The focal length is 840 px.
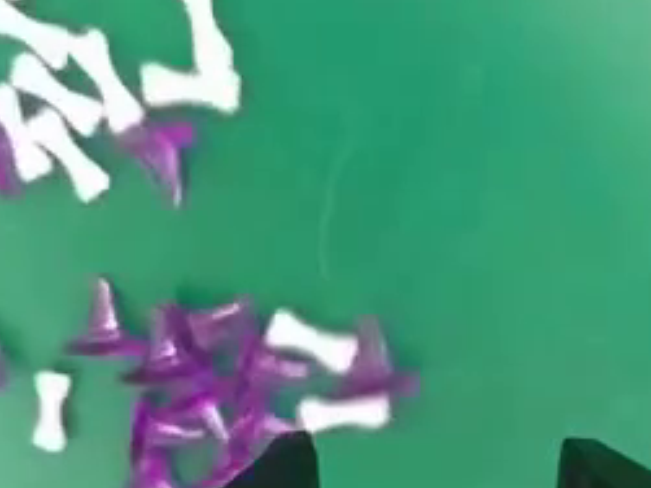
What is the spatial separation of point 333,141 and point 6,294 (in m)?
0.103

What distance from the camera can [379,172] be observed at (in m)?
0.220

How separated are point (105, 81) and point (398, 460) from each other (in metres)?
0.130

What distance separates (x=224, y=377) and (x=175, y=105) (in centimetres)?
7.6

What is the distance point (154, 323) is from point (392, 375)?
6.8cm

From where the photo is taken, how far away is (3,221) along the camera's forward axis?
23.5cm

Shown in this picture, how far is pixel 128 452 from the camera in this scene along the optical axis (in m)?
0.249

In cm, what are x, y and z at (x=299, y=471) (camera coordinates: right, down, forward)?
(-0.3, 2.6, 9.4)

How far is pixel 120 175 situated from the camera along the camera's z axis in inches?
8.96

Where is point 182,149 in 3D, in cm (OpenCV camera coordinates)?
(-3.7, -2.4, 22.4)

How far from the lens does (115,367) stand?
0.242 metres

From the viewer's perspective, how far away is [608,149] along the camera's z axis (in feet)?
0.695

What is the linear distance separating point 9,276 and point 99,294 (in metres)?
0.026

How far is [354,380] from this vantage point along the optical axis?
23.5 centimetres

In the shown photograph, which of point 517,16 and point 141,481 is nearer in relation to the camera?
point 517,16

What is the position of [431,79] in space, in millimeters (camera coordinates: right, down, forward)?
(27, -40, 213)

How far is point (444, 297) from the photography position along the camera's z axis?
8.91 inches

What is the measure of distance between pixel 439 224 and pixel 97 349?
103mm

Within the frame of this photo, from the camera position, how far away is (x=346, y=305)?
0.754 ft
